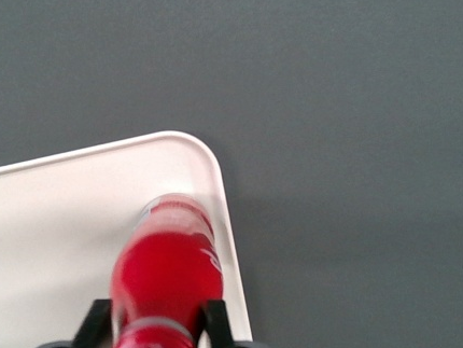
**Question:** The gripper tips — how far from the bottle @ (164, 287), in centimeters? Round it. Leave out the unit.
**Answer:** 2

